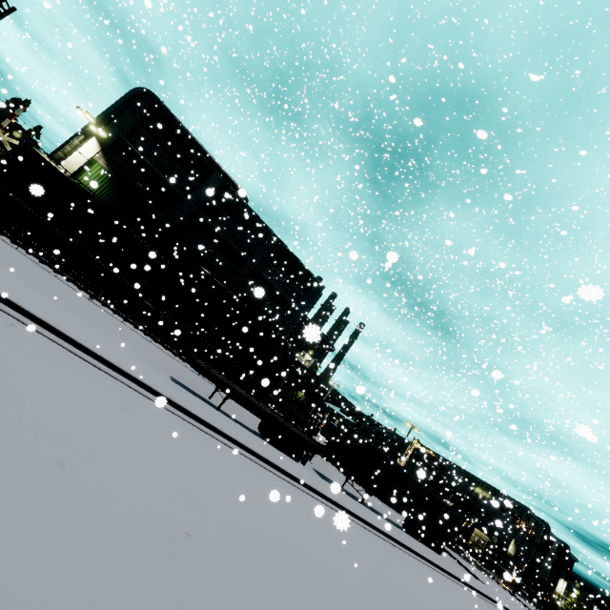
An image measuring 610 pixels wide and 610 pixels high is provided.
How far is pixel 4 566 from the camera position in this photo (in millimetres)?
3000

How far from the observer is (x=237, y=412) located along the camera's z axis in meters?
20.7

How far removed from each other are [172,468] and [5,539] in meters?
4.18

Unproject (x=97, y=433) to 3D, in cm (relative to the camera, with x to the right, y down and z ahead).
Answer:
(-427, 264, 628)

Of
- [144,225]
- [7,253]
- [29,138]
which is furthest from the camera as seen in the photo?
[29,138]

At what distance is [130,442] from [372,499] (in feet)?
92.2

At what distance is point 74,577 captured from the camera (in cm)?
338

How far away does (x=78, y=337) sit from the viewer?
9969 millimetres

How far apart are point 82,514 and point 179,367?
632 inches

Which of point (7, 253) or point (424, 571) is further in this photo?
point (424, 571)

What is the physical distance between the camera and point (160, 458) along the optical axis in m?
7.17

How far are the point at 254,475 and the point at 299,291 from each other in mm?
25508

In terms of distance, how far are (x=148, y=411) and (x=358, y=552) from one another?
9.28 m

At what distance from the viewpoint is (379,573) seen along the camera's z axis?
10.9 meters

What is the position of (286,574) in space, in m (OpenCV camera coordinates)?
(-0.40, 5.74, 6.50)

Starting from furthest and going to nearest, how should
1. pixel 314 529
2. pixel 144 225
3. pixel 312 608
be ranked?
pixel 144 225, pixel 314 529, pixel 312 608

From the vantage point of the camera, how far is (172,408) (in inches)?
432

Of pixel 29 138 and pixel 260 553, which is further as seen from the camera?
pixel 29 138

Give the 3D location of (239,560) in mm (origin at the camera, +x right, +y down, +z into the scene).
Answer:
(-1237, 4848, 5777)

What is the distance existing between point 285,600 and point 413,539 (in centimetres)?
2115

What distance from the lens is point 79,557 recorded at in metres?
3.63

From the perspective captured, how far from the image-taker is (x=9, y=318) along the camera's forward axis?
27.2 feet

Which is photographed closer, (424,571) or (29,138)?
(424,571)
